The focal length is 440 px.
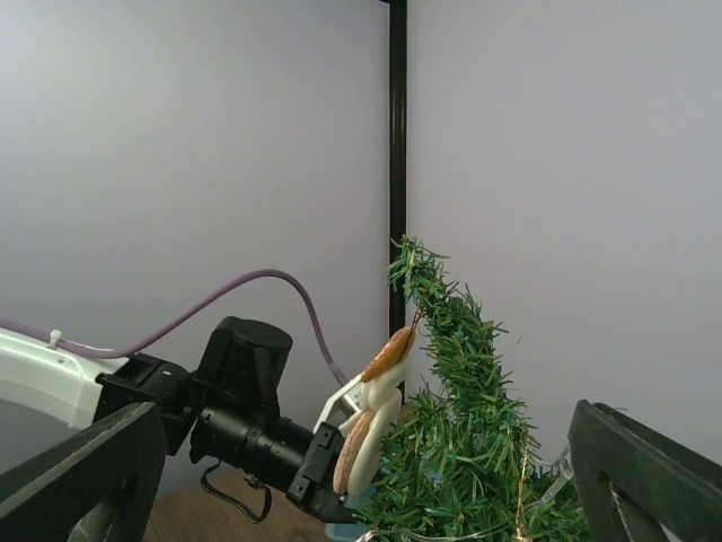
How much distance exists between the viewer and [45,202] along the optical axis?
2.140 ft

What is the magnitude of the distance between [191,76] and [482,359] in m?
0.716

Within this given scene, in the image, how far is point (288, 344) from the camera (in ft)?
1.271

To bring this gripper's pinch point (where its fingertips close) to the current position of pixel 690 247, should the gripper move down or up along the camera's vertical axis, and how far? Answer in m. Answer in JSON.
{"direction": "up", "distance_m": 0.066}

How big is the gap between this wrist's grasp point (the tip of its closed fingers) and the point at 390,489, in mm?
209

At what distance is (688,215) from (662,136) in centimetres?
11.6

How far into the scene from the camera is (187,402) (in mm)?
378

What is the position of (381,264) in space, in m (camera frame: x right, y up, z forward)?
(0.056, 0.015, 1.068)

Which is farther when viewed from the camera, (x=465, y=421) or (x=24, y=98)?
(x=24, y=98)

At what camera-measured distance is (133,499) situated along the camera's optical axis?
8.4cm

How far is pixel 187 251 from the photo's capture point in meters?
0.788

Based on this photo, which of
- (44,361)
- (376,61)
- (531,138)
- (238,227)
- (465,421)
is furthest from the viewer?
(376,61)

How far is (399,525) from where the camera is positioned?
0.258m

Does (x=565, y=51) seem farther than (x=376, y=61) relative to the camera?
No

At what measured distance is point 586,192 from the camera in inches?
27.75

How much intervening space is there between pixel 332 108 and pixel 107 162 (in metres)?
0.446

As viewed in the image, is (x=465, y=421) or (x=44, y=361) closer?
(x=465, y=421)

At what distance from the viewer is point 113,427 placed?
0.259 ft

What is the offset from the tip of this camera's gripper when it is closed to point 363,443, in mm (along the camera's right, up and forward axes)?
(2, -75, 184)

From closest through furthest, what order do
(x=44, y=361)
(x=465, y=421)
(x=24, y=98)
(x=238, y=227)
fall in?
(x=465, y=421)
(x=44, y=361)
(x=24, y=98)
(x=238, y=227)

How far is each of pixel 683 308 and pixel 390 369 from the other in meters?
0.552

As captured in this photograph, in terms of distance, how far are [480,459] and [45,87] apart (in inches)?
29.53

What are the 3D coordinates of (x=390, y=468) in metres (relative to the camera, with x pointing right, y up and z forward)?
(0.021, -0.126, 0.281)

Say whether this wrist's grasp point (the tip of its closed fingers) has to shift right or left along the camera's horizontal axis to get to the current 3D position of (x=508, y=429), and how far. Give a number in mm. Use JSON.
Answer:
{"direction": "right", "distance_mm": 74}

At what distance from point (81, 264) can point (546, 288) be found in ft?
2.557

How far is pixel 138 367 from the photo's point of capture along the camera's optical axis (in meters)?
0.387

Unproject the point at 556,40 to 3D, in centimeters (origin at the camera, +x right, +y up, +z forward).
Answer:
(32.3, 37.7, 71.2)
